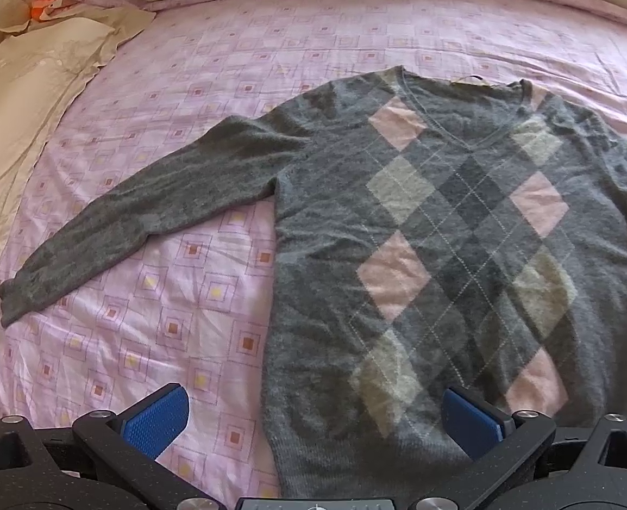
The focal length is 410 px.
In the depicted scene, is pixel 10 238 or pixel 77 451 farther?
pixel 10 238

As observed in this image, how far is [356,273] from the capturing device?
0.373 meters

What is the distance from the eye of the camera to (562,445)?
79 mm

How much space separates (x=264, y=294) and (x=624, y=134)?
1.696ft

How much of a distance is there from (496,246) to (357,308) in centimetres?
15.0

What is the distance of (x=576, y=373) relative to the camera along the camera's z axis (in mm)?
293

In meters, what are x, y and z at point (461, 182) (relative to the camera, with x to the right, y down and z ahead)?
(0.155, -0.079, 0.408)

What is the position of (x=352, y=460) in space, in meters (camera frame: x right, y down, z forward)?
(0.033, 0.168, 0.303)

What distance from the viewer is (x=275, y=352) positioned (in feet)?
1.143

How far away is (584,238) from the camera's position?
353mm

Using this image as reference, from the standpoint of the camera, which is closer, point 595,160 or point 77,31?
point 595,160

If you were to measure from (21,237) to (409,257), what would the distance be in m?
0.541

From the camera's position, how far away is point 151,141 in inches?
20.61

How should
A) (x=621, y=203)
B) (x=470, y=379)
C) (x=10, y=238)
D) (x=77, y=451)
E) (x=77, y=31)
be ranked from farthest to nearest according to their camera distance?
(x=77, y=31) > (x=10, y=238) > (x=621, y=203) > (x=470, y=379) > (x=77, y=451)

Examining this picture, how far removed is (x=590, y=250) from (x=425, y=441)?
10.02 inches

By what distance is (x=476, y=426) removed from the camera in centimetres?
10.4

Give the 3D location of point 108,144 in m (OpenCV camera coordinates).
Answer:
(-0.305, -0.172, 0.542)

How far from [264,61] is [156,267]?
360 mm

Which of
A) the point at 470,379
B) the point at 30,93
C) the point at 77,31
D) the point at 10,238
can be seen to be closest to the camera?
the point at 470,379

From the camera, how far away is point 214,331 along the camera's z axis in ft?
1.230

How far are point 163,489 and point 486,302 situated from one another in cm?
33.4

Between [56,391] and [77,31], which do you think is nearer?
[56,391]

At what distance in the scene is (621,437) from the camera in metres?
0.071
